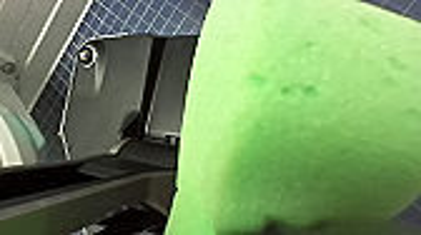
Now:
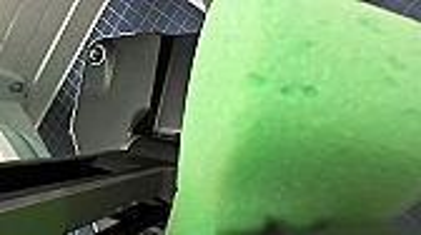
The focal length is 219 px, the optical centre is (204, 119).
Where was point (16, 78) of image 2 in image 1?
[7, 58]
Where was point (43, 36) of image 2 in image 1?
[36, 17]
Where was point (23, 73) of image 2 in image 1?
[15, 54]
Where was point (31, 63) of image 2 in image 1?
[24, 44]
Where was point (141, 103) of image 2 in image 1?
[131, 106]
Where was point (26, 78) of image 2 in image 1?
[18, 60]
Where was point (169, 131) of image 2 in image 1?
[159, 133]
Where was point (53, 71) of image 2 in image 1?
[47, 54]
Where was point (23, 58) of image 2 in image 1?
[16, 39]
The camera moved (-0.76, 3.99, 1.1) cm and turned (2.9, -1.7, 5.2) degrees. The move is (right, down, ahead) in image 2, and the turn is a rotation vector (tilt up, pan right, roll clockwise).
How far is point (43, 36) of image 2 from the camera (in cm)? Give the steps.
In image 1: (36, 17)
Lens distortion: small
Without the rotation = (36, 17) rotated by (-2.9, 1.7, -5.2) degrees = (42, 47)
Disparity in y = 47 - 36 = 11 px
Pixels from centre = 47 - 119 = -72 px
Depth = (focal length * move down - pixels from centre * move ahead) / disparity = (219 * 3.99 - (-72) * 1.1) / 11 = (873.81 - (-79.2)) / 11 = 953.01 / 11 = 86.6 cm
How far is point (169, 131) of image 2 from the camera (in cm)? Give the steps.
In image 1: (159, 133)
Lens distortion: small
Without the rotation = (159, 133) rotated by (-2.9, 1.7, -5.2) degrees = (167, 148)
Disparity in y = 148 - 131 = 17 px
Pixels from centre = 148 - 119 = 29 px
Depth = (focal length * move down - pixels from centre * move ahead) / disparity = (219 * 3.99 - 29 * 1.1) / 17 = (873.81 - 31.9) / 17 = 841.91 / 17 = 49.5 cm
